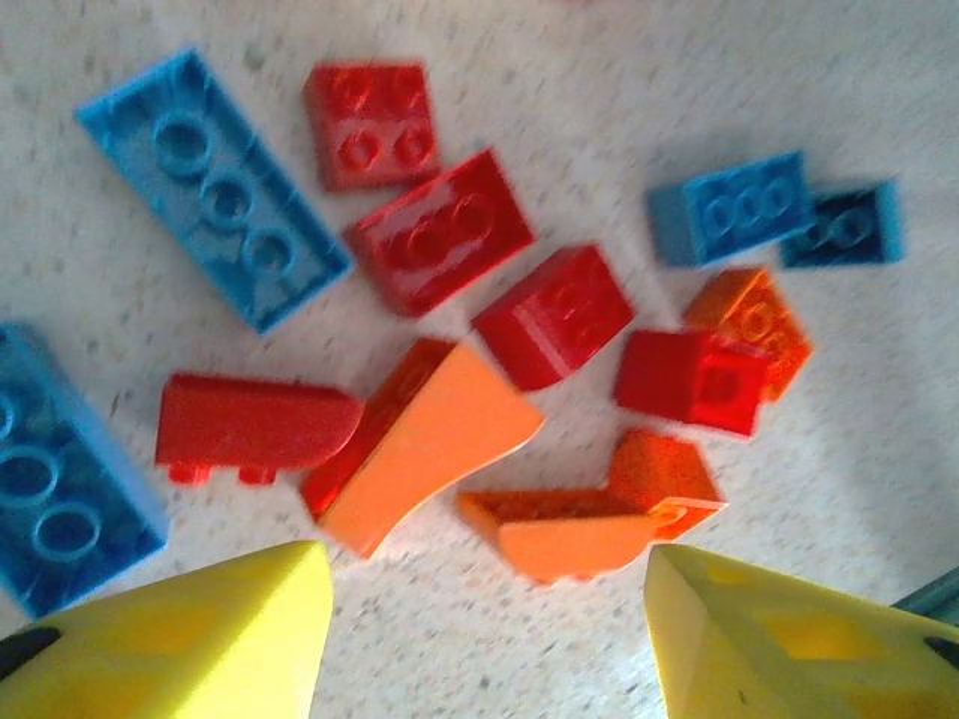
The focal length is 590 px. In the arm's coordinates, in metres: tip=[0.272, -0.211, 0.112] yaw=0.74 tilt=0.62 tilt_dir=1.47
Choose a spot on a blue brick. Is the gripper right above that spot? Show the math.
Blue brick: pixel (171, 128)
Going straight down, the gripper lands at: (365, 469)
Offset right in the image ≈ -0.044 m
Offset up in the image ≈ 0.085 m
Image right, in the arm's axes = (cos(yaw), sin(yaw)) = (cos(0.74), sin(0.74)) = (0.738, 0.674)
Image up, in the arm's axes = (-sin(yaw), cos(yaw)) = (-0.674, 0.738)
Move = offset right × image right + offset up × image up = -0.044 × (0.738, 0.674) + 0.085 × (-0.674, 0.738) = (-0.090, 0.033) m
Goal = tip + move = (0.272, -0.211) + (-0.090, 0.033) = (0.182, -0.178) m
Length of the move = √((-0.090)² + 0.033²) = 0.096 m
Lined up (within 0.02 m)? 0.096 ≥ 0.02, so no
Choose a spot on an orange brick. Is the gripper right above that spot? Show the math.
Orange brick: pixel (740, 306)
Going straight down, the gripper lands at: (365, 469)
Offset right in the image ≈ 0.153 m
Offset up in the image ≈ 0.044 m
Image right, in the arm's axes = (cos(yaw), sin(yaw)) = (cos(0.74), sin(0.74)) = (0.738, 0.674)
Image up, in the arm's axes = (-sin(yaw), cos(yaw)) = (-0.674, 0.738)
Move = offset right × image right + offset up × image up = 0.153 × (0.738, 0.674) + 0.044 × (-0.674, 0.738) = (0.083, 0.136) m
Goal = tip + move = (0.272, -0.211) + (0.083, 0.136) = (0.355, -0.075) m
Length of the move = √(0.083² + 0.136²) = 0.159 m
Lined up (within 0.02 m)? 0.159 ≥ 0.02, so no
